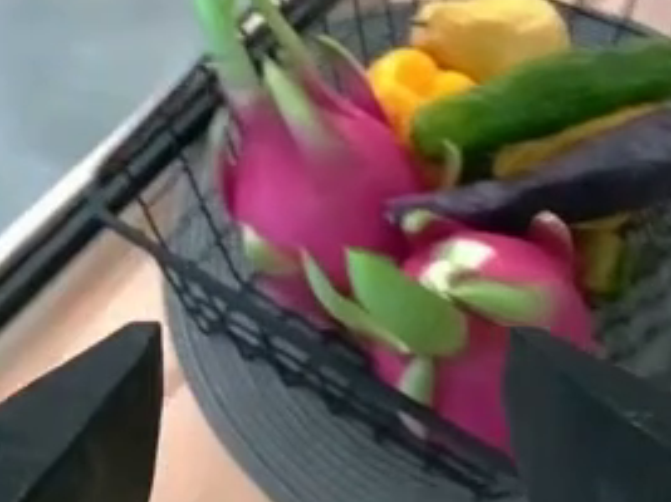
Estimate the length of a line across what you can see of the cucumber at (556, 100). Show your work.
Real size ≈ 3.5 cm
Endpoints: (543, 58), (565, 130)
Size in the image = sqrt((565 - 543)^2 + (130 - 58)^2) = 75 px
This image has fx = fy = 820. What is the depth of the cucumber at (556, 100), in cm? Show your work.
Distance = focal length * real size / size in the image = 820 * 3.5 / 75 = 38.3 cm
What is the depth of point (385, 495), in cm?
36.7
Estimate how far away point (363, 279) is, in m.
0.230
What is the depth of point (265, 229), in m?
0.343
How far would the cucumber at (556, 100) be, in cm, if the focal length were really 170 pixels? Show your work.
Distance = focal length * real size / size in the image = 170 * 3.5 / 75 = 7.9 cm
